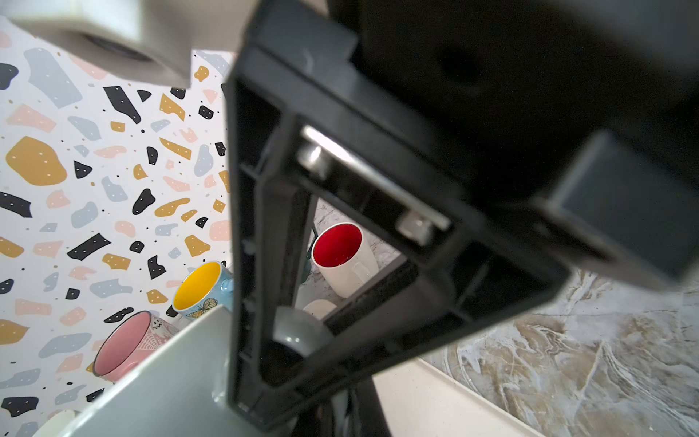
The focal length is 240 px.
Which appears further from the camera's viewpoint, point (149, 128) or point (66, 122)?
point (149, 128)

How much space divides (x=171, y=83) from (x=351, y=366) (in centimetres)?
10.2

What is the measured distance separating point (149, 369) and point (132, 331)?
1.409ft

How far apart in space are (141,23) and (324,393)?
10.2 cm

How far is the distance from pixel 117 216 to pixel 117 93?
200 mm

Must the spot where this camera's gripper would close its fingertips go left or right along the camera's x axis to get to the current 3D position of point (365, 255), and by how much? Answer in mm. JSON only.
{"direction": "right", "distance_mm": 30}

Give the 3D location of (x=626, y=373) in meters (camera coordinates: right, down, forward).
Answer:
(0.256, 0.121, 0.222)

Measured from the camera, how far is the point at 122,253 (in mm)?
468

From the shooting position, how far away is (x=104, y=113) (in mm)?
417

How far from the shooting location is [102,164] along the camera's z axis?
0.426 m

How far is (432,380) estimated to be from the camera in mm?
273

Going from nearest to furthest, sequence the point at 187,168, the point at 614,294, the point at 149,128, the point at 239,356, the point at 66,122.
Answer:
1. the point at 239,356
2. the point at 614,294
3. the point at 66,122
4. the point at 149,128
5. the point at 187,168

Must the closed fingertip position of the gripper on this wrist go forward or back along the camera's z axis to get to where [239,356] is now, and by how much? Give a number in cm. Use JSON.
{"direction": "back", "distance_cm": 2.6}

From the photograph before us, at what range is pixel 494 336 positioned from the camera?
0.280m

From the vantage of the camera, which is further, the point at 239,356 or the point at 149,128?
the point at 149,128

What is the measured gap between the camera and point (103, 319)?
467 millimetres

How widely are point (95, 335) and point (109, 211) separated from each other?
0.223 metres

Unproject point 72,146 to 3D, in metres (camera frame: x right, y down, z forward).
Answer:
(-0.443, -0.128, 0.399)

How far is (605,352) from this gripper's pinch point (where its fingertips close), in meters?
0.296

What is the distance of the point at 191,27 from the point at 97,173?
0.522 metres

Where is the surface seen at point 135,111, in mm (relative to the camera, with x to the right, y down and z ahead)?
(-378, -201, 444)

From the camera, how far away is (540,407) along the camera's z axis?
0.229 meters

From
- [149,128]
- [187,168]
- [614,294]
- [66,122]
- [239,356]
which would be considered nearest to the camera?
[239,356]

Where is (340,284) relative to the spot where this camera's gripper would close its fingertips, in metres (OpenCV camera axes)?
(-0.006, 0.025, 0.271)

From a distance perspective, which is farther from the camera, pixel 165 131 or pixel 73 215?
pixel 165 131

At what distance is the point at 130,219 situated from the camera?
0.466 meters

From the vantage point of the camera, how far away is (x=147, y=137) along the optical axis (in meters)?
0.462
